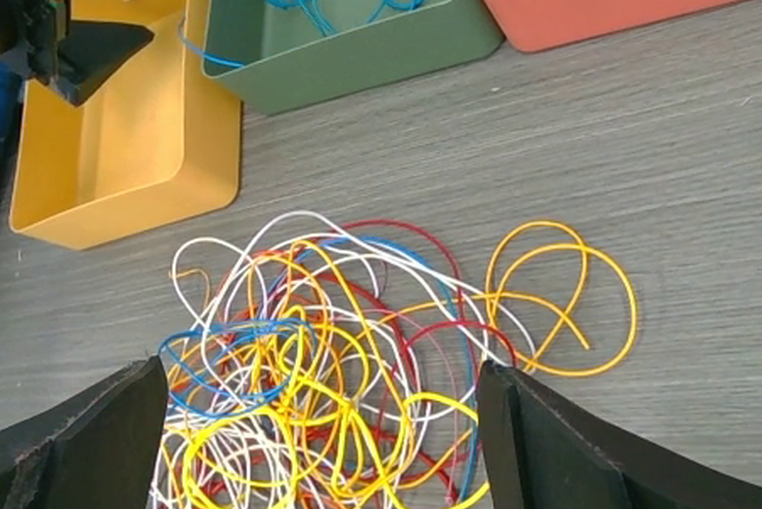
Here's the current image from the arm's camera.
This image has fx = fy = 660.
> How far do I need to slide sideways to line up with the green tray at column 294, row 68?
Probably 0.9 in left.
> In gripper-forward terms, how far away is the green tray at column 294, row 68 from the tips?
Around 11.1 in forward.
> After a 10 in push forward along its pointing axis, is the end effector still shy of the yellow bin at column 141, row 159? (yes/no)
Yes
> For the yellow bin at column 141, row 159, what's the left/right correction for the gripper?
6.0 in left or so.
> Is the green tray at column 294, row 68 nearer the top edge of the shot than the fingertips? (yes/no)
Yes.
